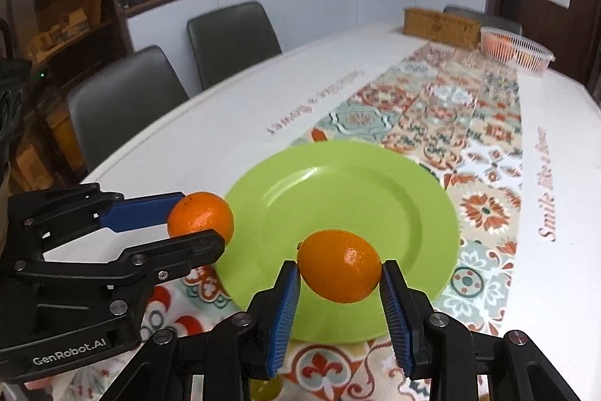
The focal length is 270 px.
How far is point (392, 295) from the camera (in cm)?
9.2
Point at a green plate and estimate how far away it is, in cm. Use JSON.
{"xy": [364, 189], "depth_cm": 27.9}
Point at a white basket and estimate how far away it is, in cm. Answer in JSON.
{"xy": [514, 50], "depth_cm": 60.9}
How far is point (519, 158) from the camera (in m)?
0.33
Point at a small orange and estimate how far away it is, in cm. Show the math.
Pixel: (339, 263)
Endpoints: (309, 235), (368, 294)
Size in the image = sqrt((368 - 309)^2 + (294 - 235)^2) = 83 px
Physical size: about 3.6 cm
Distance = focal length * physical size / size in the image = 270 * 3.6 / 83 = 11.7 cm
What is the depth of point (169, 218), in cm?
13.5
